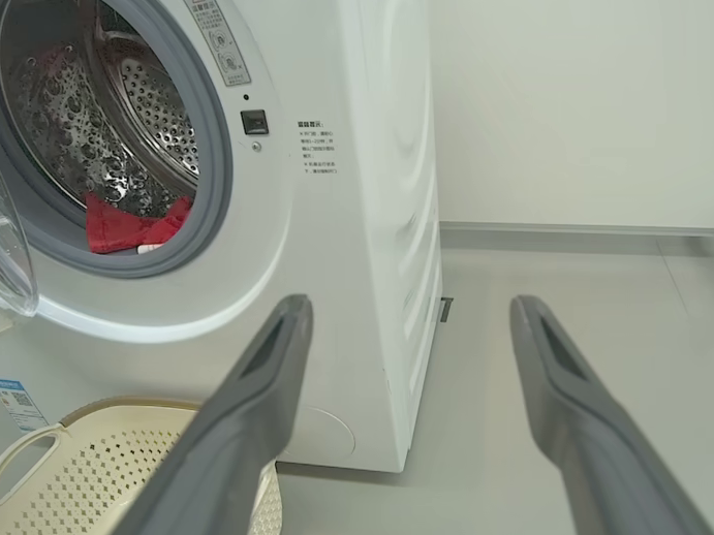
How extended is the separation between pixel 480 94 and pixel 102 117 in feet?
1.87

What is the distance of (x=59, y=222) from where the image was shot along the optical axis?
55.1cm

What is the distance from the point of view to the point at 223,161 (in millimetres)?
431

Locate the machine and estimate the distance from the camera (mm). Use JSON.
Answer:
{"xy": [351, 151], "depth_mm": 388}

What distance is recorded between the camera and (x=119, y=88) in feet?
2.05

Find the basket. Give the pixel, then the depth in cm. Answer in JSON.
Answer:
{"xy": [83, 501], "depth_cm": 58.0}

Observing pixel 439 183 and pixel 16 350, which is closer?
pixel 16 350

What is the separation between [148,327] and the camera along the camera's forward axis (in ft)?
1.84

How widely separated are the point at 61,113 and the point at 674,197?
0.93 meters

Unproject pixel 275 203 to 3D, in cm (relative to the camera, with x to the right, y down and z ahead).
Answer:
(-6.9, -5.4, 44.0)

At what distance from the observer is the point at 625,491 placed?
0.07 meters

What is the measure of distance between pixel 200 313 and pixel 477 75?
1.949 feet

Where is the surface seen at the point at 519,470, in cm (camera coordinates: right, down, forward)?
(18.6, 23.3, 58.0)

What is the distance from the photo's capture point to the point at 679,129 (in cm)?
79.7

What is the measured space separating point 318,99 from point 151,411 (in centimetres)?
40.2

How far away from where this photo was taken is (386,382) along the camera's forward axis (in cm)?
50.7

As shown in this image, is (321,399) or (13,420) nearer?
(321,399)

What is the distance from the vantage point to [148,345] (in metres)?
0.55
